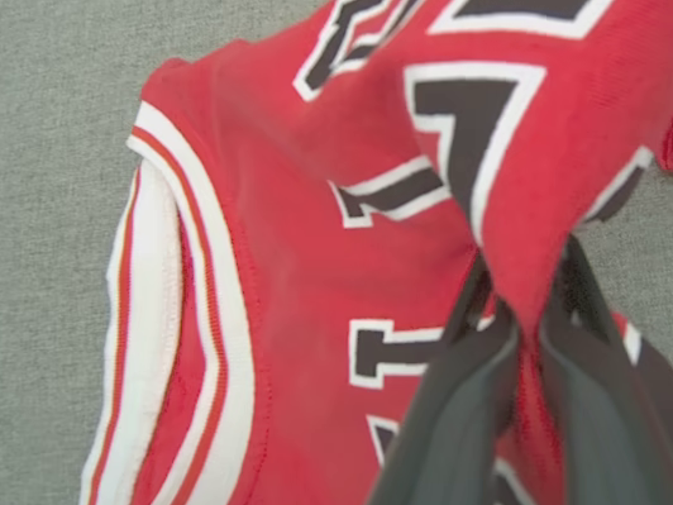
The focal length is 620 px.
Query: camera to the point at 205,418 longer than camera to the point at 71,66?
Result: no
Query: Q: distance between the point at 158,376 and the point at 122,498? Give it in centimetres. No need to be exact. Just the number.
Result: 4
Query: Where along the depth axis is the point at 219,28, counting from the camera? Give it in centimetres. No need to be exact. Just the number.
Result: 27
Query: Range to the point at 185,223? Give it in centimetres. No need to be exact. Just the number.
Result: 22
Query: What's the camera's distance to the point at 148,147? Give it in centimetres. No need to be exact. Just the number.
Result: 23
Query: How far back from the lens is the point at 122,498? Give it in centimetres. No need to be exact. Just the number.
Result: 22
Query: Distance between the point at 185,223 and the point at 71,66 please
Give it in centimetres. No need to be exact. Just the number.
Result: 12
